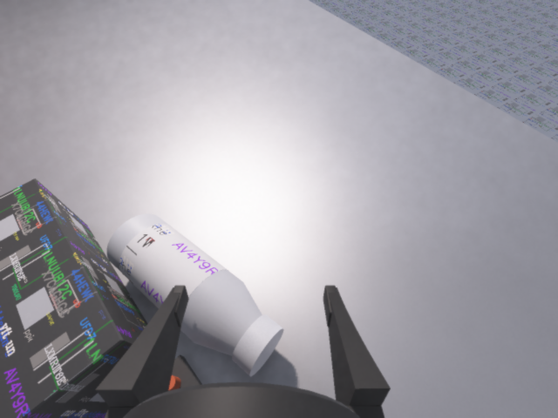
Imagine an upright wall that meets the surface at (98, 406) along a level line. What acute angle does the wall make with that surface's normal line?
About 90°.
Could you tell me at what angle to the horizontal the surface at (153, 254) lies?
About 4°.
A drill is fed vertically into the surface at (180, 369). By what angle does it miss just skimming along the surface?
About 90°.
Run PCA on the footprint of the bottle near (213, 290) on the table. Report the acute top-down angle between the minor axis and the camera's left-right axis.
About 48°.
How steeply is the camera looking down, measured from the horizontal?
About 54°.
